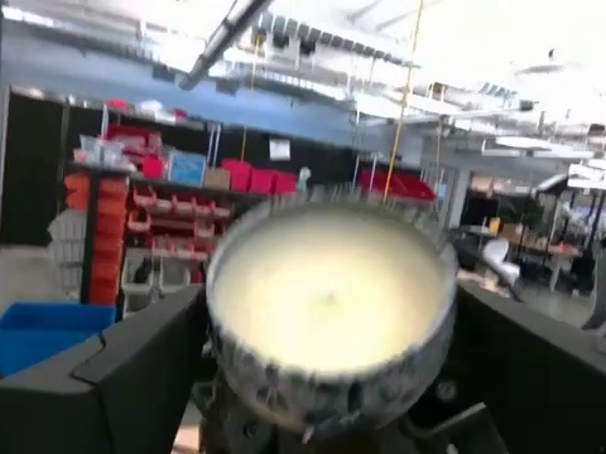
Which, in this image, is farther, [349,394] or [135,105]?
[135,105]

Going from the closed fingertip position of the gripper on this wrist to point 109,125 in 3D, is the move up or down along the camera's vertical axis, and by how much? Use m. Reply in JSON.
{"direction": "up", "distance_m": 1.016}

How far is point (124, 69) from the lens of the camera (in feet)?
14.983

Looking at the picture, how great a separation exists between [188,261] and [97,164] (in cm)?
83.2

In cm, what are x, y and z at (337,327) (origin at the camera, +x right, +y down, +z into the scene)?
(0.8, 2.2, 9.1)

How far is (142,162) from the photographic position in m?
2.164

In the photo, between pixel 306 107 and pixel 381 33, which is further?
pixel 306 107

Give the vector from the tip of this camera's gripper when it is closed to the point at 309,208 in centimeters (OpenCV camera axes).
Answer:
(-0.5, -2.4, 0.5)

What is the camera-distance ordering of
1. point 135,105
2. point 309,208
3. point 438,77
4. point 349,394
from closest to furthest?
1. point 349,394
2. point 309,208
3. point 135,105
4. point 438,77

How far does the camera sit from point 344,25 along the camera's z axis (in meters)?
4.141

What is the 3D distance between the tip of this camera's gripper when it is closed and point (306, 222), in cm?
2.1

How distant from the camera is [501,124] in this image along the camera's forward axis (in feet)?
18.175

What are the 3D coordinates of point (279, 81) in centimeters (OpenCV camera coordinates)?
(-28.9, -177.7, 498.6)

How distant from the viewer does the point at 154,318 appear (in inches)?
3.15

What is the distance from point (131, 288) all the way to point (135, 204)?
17.35 inches

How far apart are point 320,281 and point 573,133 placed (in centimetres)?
647.3

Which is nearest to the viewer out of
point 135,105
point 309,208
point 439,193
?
point 309,208

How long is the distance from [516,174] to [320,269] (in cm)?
633.4

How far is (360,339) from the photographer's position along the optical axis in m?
0.089

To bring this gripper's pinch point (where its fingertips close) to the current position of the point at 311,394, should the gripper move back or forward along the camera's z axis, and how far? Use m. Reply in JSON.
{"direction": "back", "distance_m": 0.026}

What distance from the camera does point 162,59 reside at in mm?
4466

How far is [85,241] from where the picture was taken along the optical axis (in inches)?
93.46

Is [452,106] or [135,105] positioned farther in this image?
[452,106]

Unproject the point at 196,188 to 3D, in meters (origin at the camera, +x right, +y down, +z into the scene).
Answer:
(-0.560, -0.201, 2.127)

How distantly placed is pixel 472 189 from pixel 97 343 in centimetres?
597.6

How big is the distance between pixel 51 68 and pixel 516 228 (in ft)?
19.709

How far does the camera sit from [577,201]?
5.543 metres
